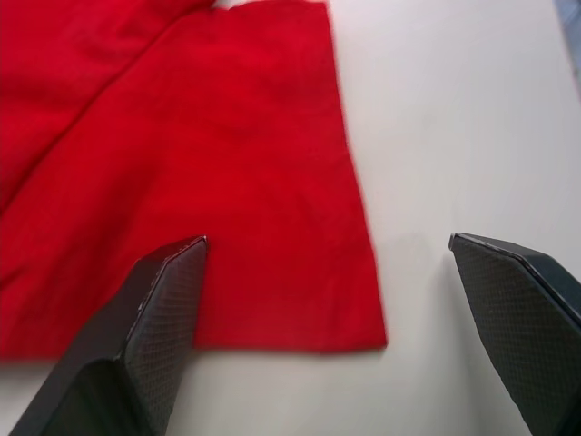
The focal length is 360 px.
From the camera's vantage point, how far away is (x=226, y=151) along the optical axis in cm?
11.8

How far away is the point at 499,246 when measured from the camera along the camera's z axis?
3.13 inches

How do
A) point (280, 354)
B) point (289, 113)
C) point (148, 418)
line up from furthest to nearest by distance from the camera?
point (289, 113) → point (280, 354) → point (148, 418)

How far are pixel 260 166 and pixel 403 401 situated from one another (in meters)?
0.079

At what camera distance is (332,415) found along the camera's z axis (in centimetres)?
9.1

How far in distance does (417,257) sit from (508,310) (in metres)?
0.035

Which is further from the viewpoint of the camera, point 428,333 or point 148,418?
point 428,333

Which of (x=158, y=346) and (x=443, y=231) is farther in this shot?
(x=443, y=231)

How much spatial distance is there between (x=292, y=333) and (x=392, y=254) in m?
0.040

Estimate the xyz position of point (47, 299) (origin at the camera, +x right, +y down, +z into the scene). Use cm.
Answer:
(-5.9, 2.0, 8.5)

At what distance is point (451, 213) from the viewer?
0.369 ft

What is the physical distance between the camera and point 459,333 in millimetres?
97

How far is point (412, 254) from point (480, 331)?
3.0 cm

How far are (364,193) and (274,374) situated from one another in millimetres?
60

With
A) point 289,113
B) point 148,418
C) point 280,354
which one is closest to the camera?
point 148,418

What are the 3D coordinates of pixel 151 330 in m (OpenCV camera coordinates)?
(-0.025, 0.020, 0.063)

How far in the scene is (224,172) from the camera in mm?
115

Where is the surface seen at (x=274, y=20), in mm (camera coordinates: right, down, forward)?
(-6, -76, 137)

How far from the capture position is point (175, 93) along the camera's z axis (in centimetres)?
12.4

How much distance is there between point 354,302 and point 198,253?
42mm

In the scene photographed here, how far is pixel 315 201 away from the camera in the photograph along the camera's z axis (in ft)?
0.362

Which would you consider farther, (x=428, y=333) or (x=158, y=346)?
(x=428, y=333)

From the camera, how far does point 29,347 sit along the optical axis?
78 mm
